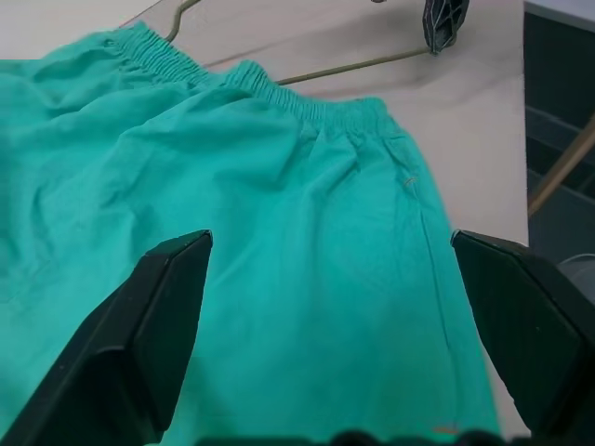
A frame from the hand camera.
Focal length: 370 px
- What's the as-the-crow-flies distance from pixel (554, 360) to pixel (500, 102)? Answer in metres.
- 0.286 m.
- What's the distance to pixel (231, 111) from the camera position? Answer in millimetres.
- 235 mm.
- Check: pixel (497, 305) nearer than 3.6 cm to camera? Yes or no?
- No.
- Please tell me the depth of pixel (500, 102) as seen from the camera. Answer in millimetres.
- 293 mm.
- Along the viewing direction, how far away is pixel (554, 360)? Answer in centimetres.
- 6.4 cm.
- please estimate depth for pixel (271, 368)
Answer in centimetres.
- 15.5 cm.
